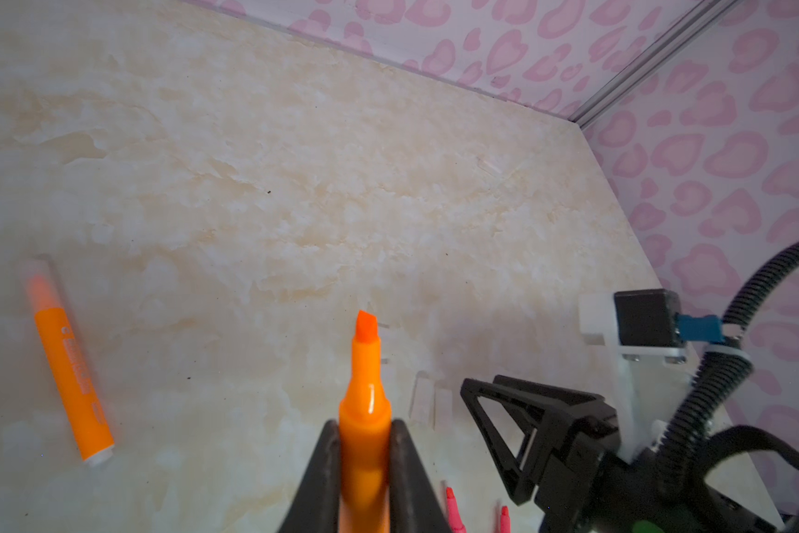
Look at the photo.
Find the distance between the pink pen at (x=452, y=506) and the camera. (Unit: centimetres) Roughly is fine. 26 centimetres.
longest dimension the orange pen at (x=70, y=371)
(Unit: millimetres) 141 millimetres.
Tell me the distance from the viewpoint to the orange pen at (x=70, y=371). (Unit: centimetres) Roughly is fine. 20 centimetres.
